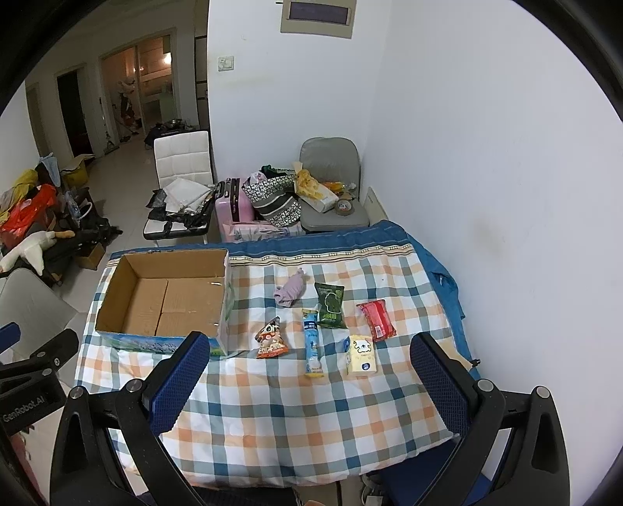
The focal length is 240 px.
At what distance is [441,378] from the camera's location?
0.08 metres

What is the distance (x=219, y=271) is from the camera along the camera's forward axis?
631mm

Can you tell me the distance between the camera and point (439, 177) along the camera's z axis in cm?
71.0

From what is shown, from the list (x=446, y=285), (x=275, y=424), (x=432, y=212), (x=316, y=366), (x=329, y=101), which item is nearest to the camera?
(x=275, y=424)

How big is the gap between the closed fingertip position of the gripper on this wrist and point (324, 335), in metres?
0.46

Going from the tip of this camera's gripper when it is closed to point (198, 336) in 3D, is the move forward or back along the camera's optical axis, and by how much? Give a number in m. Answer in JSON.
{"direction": "back", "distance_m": 0.027}

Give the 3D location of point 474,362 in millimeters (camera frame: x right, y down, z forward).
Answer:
(480, 285, 536)

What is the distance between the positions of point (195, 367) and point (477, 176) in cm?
74.9

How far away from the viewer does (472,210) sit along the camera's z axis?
22.64 inches

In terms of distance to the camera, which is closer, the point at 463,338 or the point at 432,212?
the point at 463,338

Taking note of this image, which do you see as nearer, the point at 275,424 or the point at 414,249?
the point at 275,424

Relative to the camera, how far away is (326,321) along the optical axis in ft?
1.85

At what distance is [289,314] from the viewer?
1.952 feet

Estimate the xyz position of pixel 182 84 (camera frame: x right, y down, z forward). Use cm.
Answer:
(-200.4, -283.0, 257.6)

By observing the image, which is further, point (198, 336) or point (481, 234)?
point (481, 234)

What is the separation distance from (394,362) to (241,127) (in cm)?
139.1

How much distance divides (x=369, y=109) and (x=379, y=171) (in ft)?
1.31

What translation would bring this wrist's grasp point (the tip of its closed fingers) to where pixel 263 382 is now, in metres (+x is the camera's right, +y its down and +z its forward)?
(-0.102, 0.221, 0.344)

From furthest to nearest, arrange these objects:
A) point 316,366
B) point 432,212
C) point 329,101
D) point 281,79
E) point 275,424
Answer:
1. point 329,101
2. point 281,79
3. point 432,212
4. point 316,366
5. point 275,424

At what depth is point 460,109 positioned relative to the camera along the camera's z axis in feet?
1.70

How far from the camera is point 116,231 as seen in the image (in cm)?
163.0

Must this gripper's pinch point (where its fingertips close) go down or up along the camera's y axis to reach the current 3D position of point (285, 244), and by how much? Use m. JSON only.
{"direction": "up", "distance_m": 0.098}

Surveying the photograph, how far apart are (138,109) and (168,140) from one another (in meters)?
3.88

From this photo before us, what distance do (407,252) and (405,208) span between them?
34.4cm

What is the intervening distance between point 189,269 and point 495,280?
838mm

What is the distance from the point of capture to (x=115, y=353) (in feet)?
1.42

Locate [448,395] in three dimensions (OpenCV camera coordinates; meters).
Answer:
(0.054, 0.051, 0.072)
